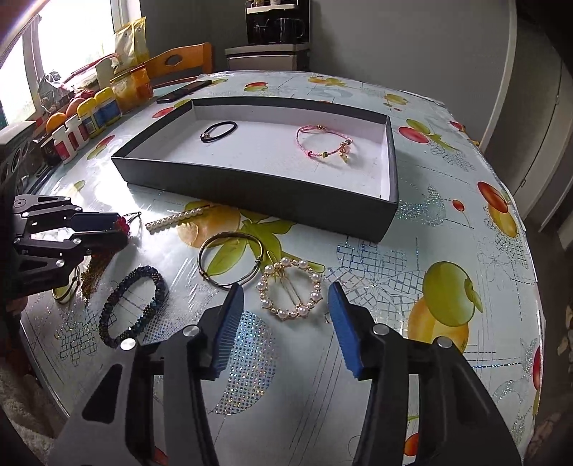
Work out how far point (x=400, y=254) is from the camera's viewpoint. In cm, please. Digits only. 15.0
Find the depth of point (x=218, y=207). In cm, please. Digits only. 18.5
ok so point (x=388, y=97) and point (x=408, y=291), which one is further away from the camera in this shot point (x=388, y=97)
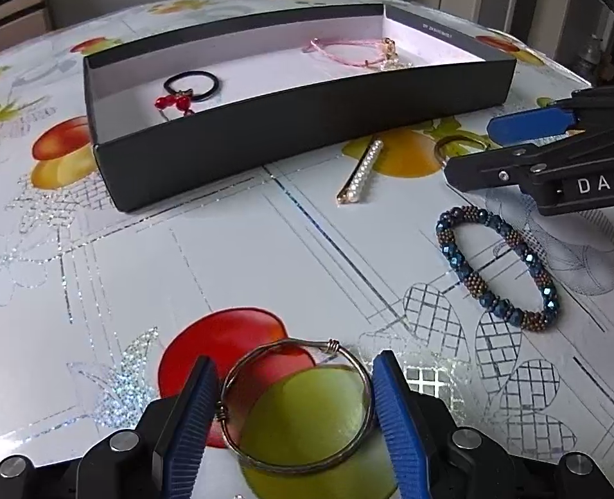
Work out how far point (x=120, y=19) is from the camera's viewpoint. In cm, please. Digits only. 49.2
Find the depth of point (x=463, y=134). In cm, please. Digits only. 24.2
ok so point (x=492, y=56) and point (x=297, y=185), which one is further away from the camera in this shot point (x=492, y=56)
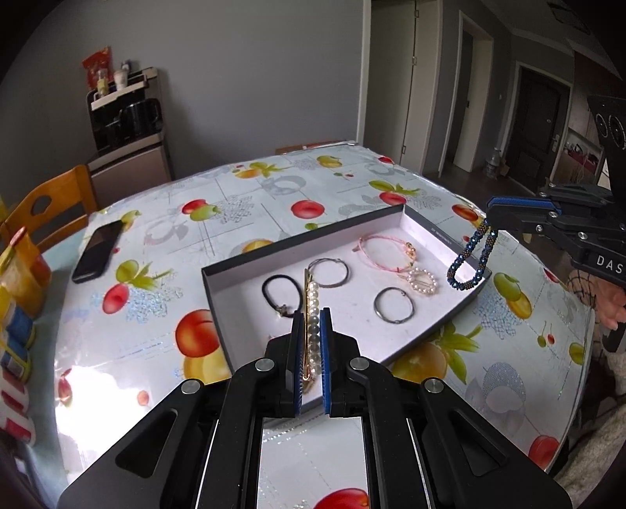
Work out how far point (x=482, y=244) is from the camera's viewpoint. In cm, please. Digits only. 34.0
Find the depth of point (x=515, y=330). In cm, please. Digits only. 21.7
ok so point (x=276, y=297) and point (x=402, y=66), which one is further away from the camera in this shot point (x=402, y=66)
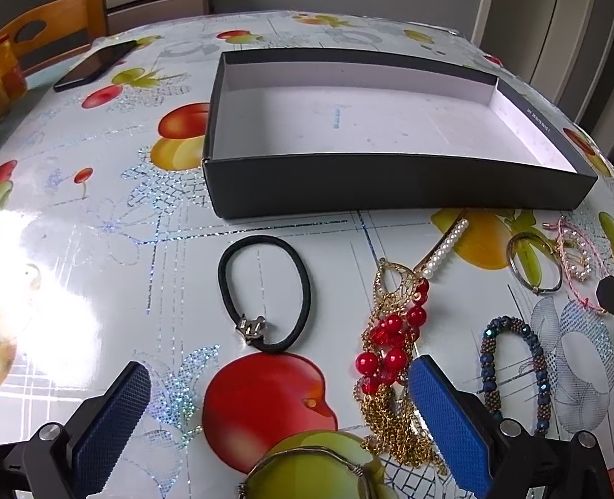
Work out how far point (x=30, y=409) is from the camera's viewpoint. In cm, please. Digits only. 9.5
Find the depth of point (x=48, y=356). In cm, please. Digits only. 11.3
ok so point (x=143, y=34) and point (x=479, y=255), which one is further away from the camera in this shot point (x=143, y=34)
